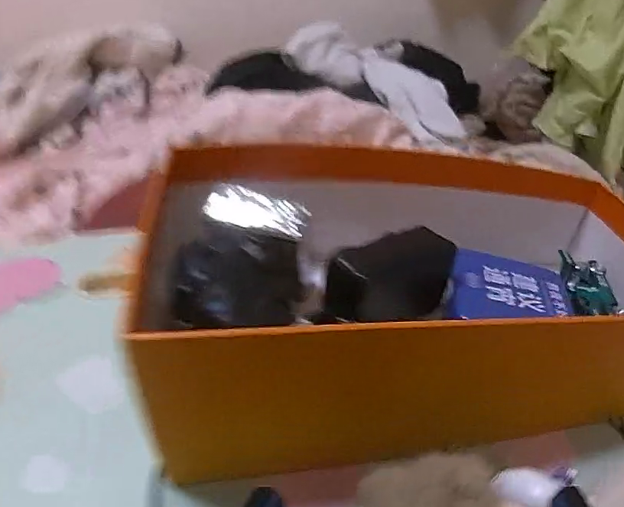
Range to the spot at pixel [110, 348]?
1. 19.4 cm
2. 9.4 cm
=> 1.
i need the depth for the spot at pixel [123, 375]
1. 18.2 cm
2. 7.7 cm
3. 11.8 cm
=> 1.
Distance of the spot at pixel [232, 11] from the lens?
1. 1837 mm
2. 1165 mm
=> 2.
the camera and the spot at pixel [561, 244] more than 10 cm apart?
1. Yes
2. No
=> 1.
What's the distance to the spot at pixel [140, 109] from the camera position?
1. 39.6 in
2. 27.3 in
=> 1.
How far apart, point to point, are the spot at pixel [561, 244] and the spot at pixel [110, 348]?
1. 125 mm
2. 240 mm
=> 2.
